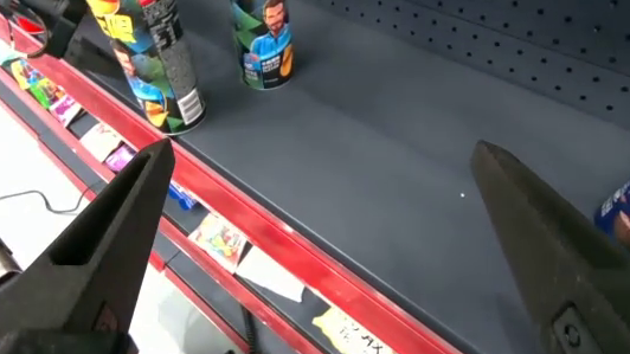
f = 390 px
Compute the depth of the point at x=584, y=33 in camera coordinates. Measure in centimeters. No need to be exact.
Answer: I'd estimate 38 cm.
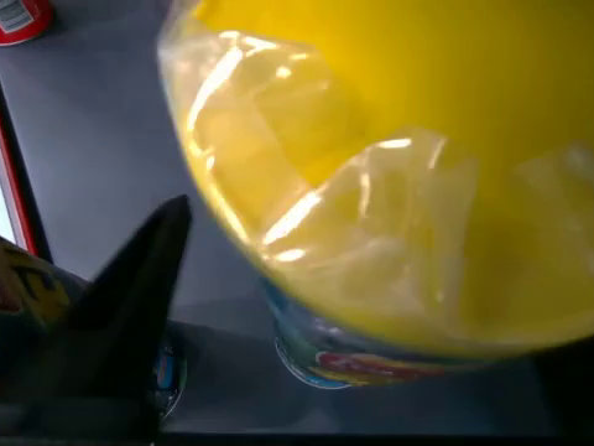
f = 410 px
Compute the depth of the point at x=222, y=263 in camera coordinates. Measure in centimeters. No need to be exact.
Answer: I'd estimate 25 cm.
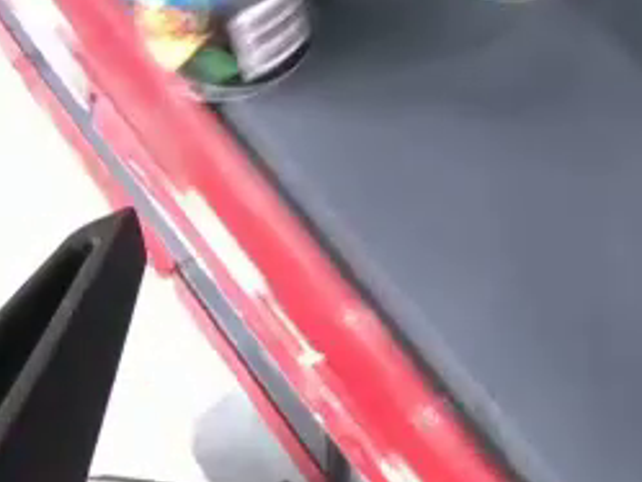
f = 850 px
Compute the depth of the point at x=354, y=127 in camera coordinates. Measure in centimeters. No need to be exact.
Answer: I'd estimate 31 cm.
